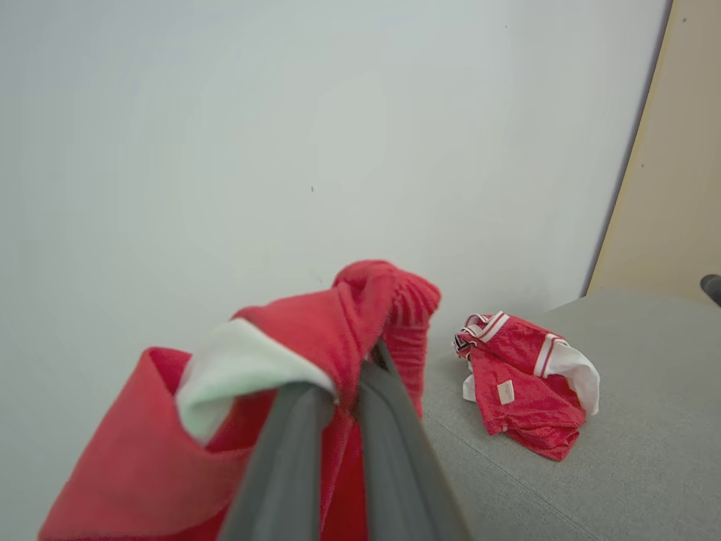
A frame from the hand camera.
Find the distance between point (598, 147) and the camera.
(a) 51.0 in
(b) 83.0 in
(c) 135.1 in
(a) 51.0 in

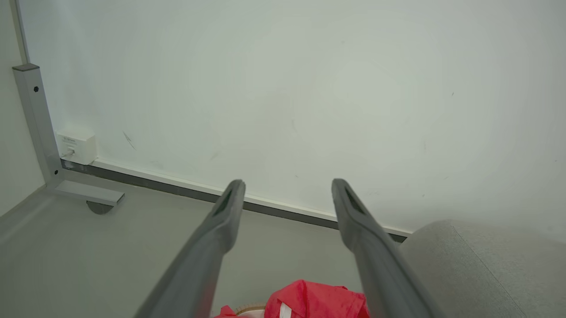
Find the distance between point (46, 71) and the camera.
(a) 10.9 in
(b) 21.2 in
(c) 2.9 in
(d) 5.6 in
(b) 21.2 in

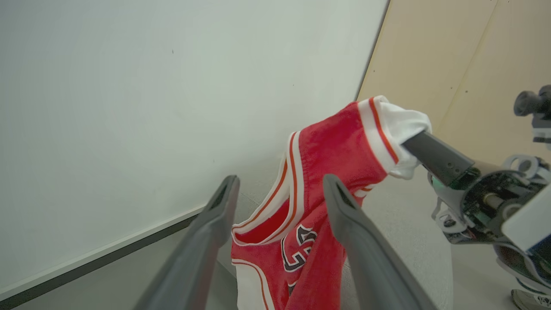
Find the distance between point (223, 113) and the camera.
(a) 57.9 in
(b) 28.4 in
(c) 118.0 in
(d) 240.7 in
(b) 28.4 in

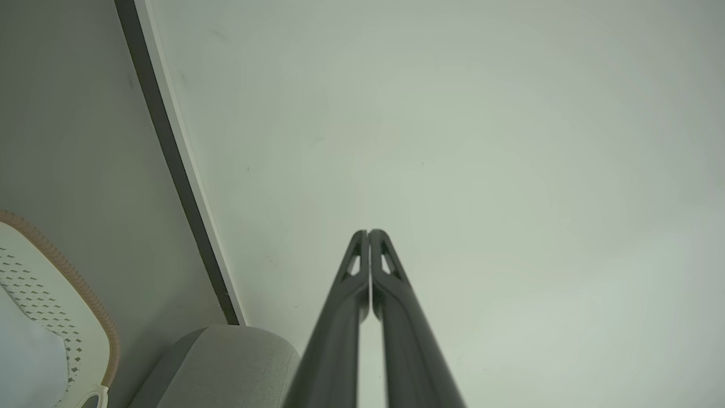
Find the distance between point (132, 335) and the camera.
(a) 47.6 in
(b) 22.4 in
(b) 22.4 in

